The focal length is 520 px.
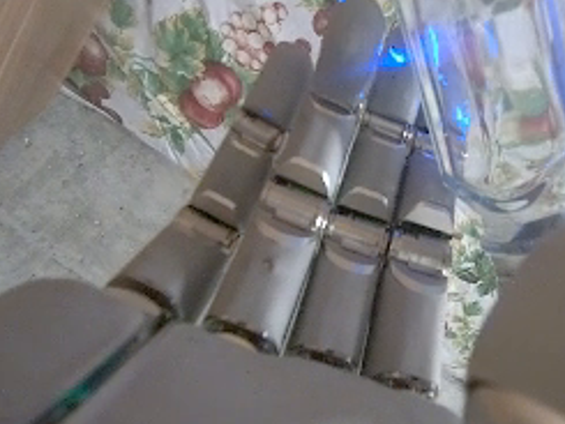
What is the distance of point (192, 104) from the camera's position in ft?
2.272

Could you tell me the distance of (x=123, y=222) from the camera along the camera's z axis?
72.9 centimetres

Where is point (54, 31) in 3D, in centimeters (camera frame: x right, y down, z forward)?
(-20.4, -15.5, 54.5)

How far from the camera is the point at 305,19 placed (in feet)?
1.884

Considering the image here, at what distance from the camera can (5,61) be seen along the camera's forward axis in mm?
492

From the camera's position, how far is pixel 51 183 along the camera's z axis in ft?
2.308

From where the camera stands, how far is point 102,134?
2.525 ft

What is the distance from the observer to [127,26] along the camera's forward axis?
65.8 cm

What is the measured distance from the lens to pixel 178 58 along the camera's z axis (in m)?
0.659

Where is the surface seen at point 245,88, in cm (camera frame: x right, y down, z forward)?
(-3.7, -13.7, 65.1)

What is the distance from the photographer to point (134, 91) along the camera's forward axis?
0.715 m

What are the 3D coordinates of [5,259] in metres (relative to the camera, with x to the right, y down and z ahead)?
(-0.288, 0.049, 0.634)
